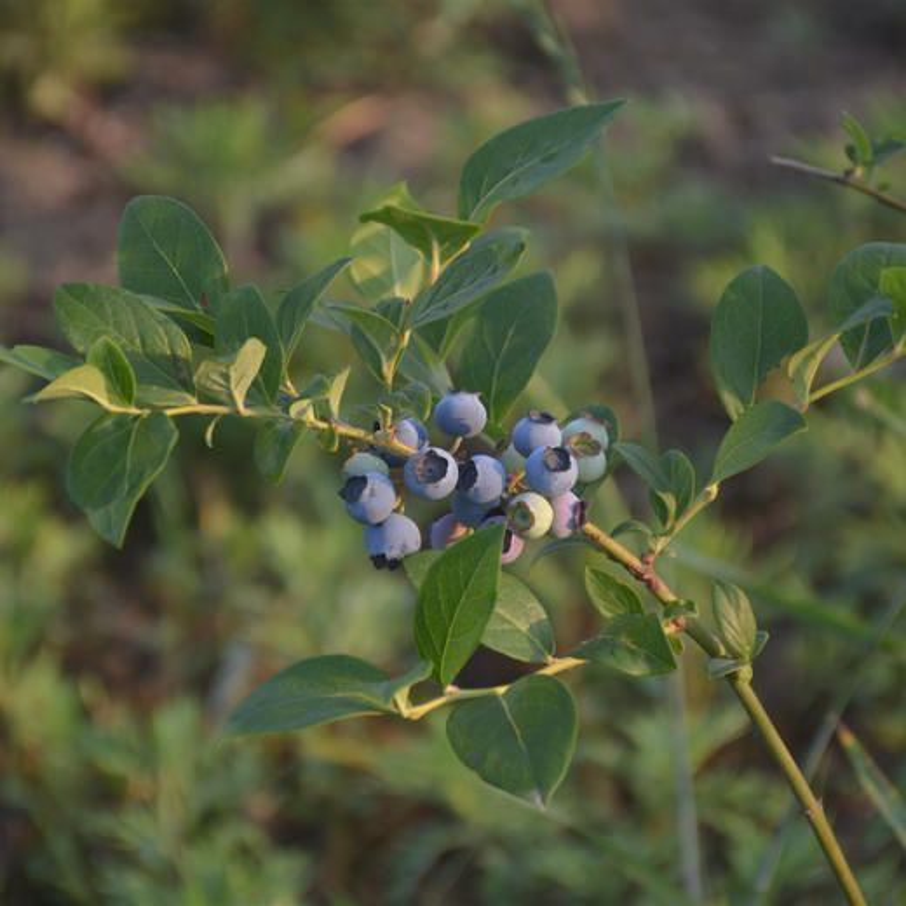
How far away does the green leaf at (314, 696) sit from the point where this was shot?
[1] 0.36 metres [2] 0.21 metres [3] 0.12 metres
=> [1] 0.36 metres
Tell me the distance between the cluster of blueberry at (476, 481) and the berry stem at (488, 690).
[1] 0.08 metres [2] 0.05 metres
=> [2] 0.05 metres
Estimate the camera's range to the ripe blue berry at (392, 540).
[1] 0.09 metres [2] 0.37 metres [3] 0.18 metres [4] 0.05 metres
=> [2] 0.37 metres
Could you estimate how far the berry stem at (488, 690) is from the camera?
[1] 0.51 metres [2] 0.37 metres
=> [2] 0.37 metres
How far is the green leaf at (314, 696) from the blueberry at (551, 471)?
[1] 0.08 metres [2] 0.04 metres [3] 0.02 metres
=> [1] 0.08 metres
